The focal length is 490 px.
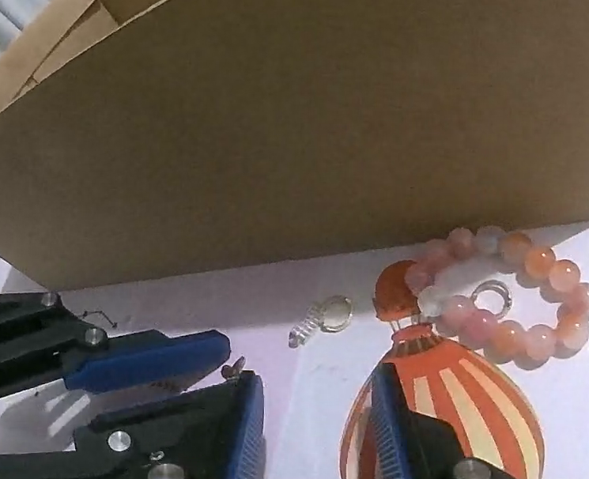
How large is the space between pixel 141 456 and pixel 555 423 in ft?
0.39

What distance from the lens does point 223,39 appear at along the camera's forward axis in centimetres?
10.3

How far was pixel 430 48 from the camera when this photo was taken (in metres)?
0.10

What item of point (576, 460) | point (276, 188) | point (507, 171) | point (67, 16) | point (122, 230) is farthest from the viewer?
point (67, 16)

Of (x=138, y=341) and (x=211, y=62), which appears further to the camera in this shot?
(x=138, y=341)

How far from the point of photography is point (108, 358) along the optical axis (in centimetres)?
15.4

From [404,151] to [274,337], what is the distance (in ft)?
0.28

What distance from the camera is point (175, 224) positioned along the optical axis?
0.18 metres

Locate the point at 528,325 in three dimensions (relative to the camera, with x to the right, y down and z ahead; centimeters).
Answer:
(6.8, 2.5, 12.9)

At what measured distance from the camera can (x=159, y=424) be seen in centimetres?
13.8

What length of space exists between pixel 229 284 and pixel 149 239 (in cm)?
3.8

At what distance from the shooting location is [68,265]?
23.2 centimetres

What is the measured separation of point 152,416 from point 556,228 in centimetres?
14.1

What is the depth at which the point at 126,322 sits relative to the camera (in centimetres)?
22.2

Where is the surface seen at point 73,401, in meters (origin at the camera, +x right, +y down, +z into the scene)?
(-0.109, 0.078, 0.212)

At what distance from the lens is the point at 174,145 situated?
13.9 cm

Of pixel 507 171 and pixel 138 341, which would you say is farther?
pixel 138 341

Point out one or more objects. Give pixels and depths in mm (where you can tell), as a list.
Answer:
- box (319,99): 116 mm
- bead bracelet (509,297)
